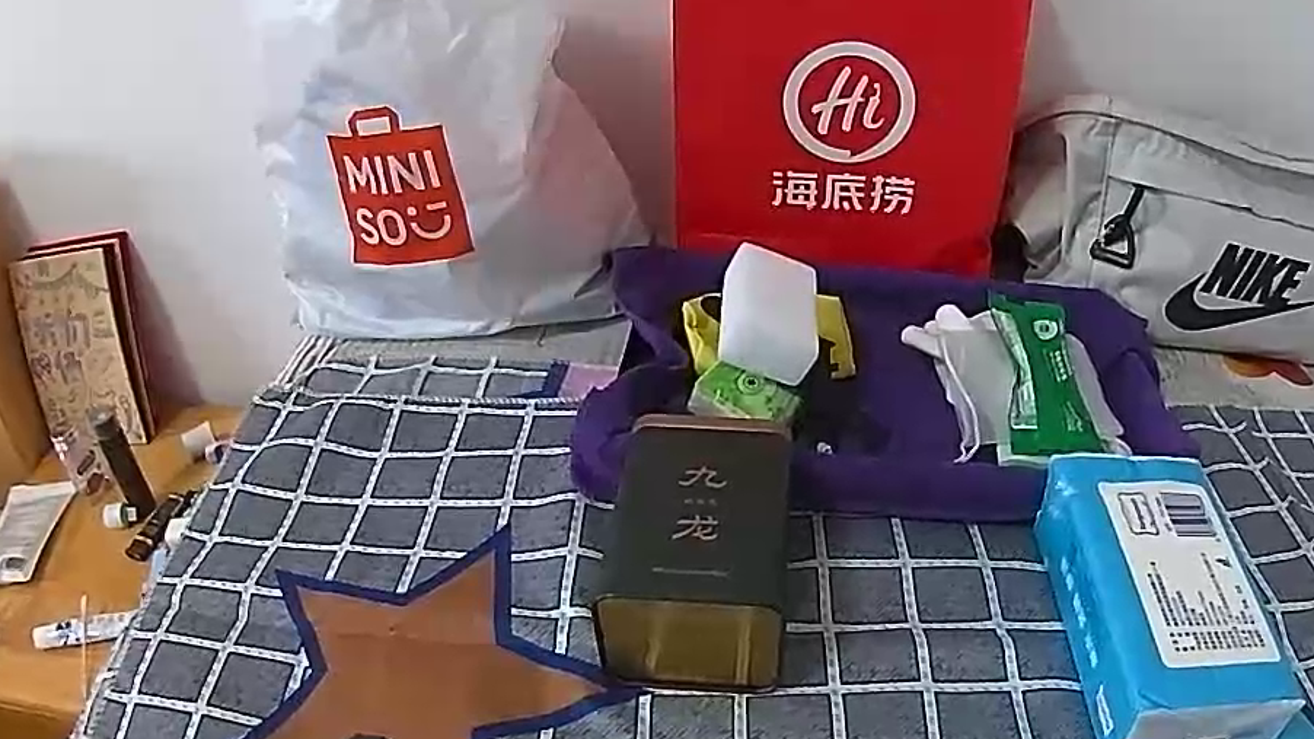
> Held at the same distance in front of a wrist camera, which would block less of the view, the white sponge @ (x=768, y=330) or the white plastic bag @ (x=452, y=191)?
The white sponge.
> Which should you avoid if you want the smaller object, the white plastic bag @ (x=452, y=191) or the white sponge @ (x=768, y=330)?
The white plastic bag.
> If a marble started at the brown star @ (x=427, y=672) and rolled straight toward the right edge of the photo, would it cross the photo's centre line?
Yes.
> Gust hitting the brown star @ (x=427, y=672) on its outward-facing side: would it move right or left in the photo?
Right.
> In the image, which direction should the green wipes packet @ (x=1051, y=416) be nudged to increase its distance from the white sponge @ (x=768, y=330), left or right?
Right.
